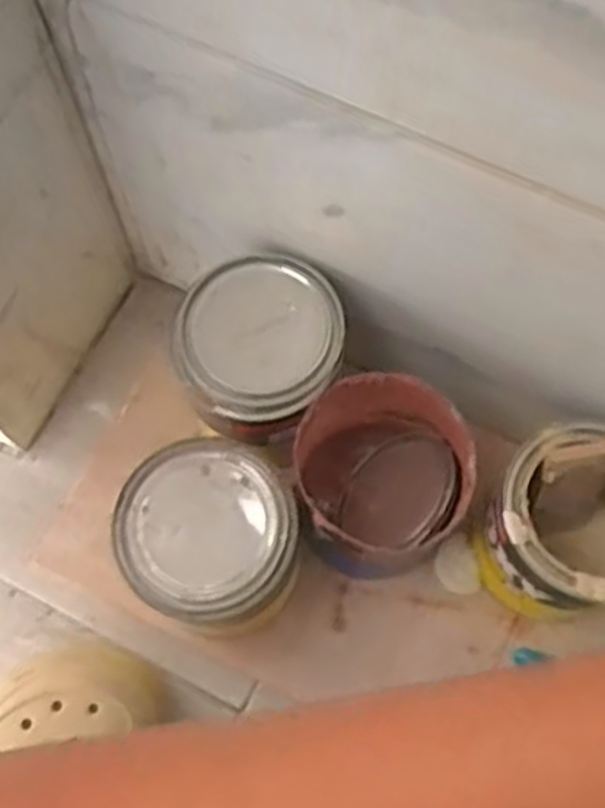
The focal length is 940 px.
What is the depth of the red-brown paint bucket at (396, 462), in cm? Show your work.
Opposite edges: (384, 372), (384, 577)
Real span ≈ 13.3 cm
Span in pixels = 577 - 372 = 205 px
Depth = focal length · real span / span in pixels = 940 · 13.3 / 205 = 61.0 cm
